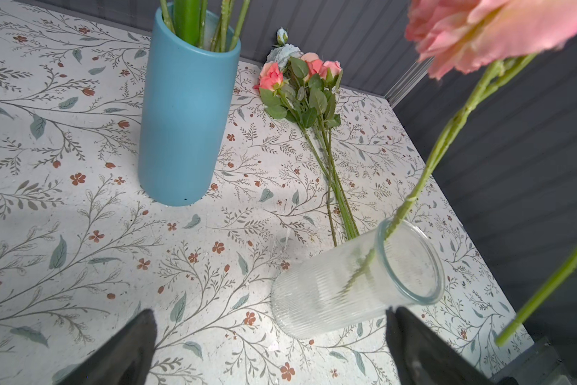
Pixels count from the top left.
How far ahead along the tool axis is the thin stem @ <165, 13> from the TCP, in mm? 166 millimetres
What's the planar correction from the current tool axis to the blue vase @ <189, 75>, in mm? left 66 millimetres and up 76 millimetres
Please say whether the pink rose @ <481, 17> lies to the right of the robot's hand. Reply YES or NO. YES
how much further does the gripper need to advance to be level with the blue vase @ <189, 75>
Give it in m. 0.152 metres
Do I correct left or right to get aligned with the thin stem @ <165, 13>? left
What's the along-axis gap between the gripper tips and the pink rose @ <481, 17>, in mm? 38 millimetres
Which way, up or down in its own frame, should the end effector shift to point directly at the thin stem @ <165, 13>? up
